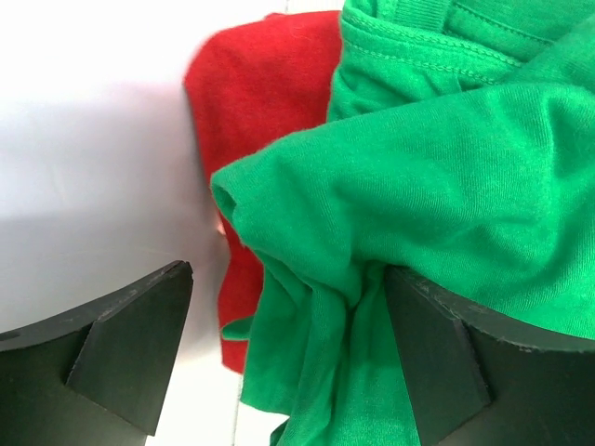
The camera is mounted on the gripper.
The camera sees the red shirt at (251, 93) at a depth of 17 cm.
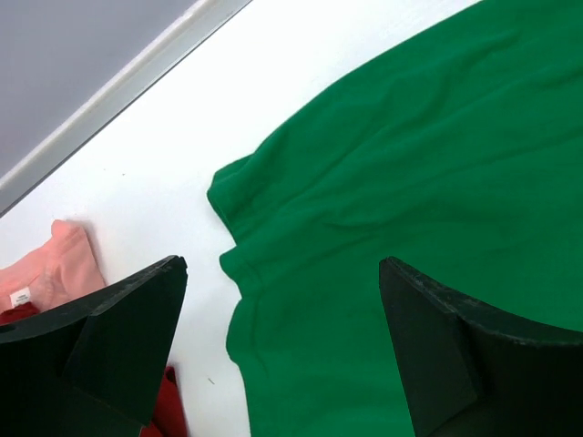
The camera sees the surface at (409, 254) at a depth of 24 cm.
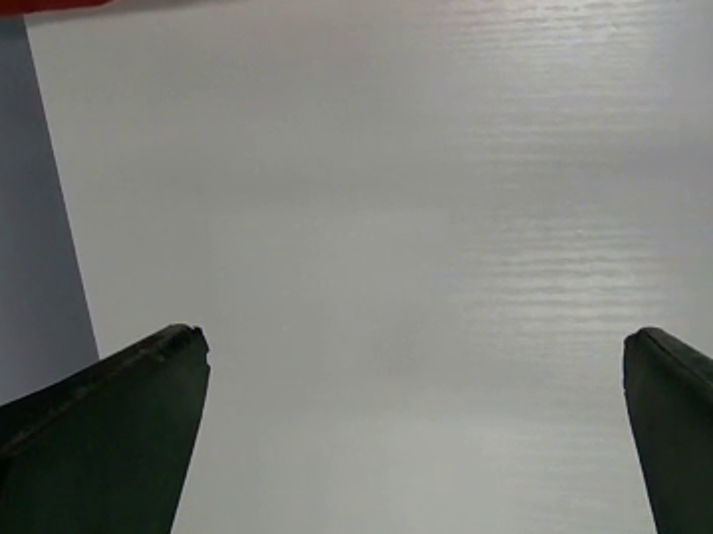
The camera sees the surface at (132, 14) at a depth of 28 cm.
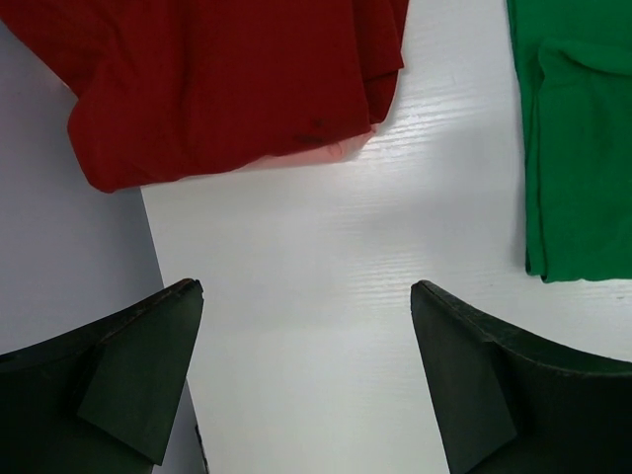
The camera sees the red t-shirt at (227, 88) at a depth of 24 cm.
